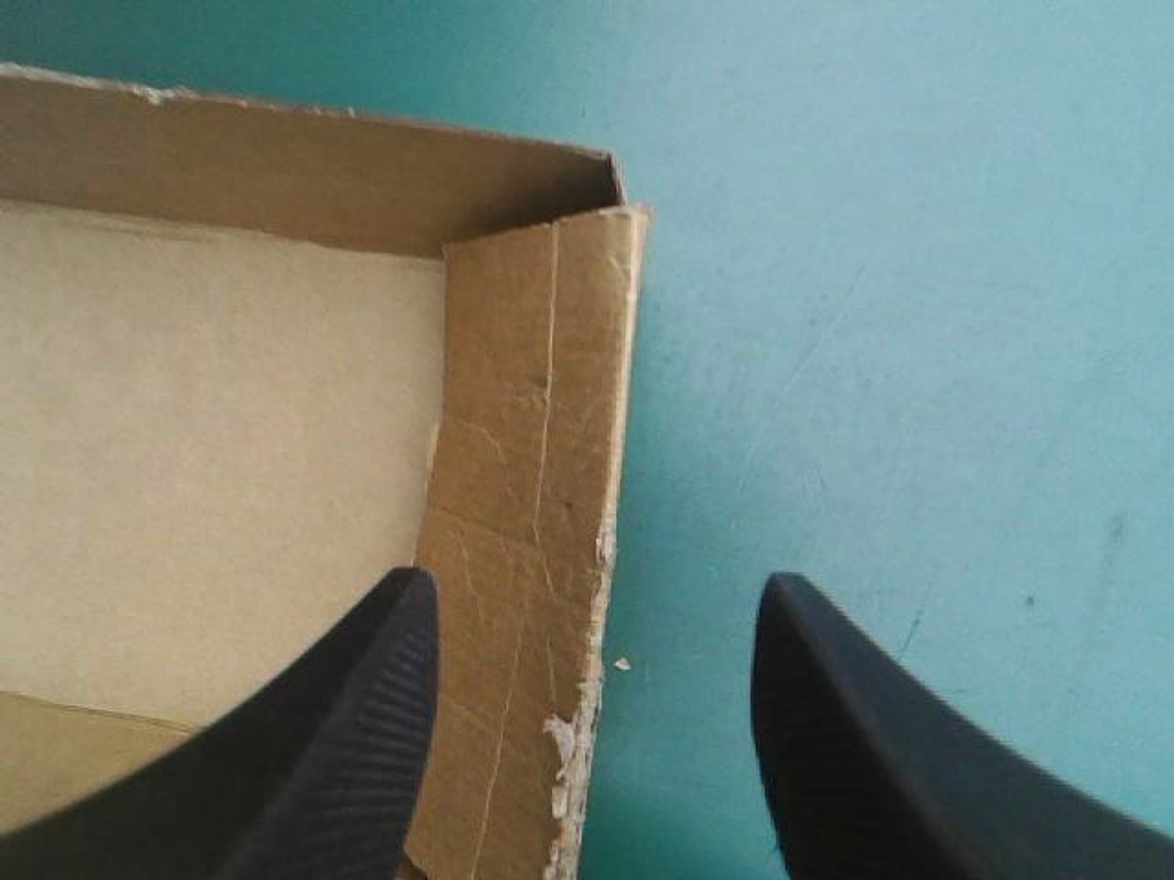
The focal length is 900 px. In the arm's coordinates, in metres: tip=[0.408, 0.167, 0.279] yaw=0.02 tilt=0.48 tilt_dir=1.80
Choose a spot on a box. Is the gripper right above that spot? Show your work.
Box: pixel (316, 349)
Spot straight below the gripper: (646, 552)
Gap right in the picture ≈ -0.112 m
Gap up in the picture ≈ 0.067 m
Picture right, in the arm's axes = (cos(yaw), sin(yaw)) = (cos(0.02), sin(0.02)) = (1.000, 0.020)
Picture up, in the arm's axes = (-sin(yaw), cos(yaw)) = (-0.020, 1.000)
Move = gap right * picture right + gap up * picture up = -0.112 * (1.000, 0.020) + 0.067 * (-0.020, 1.000) = (-0.113, 0.065) m
New position = tip + move = (0.408, 0.167) + (-0.113, 0.065) = (0.295, 0.232) m
Distance to move = sqrt((-0.113)^2 + 0.065^2) = 0.130 m
Lined up (within 0.02 m)? 0.130 >= 0.02, so no
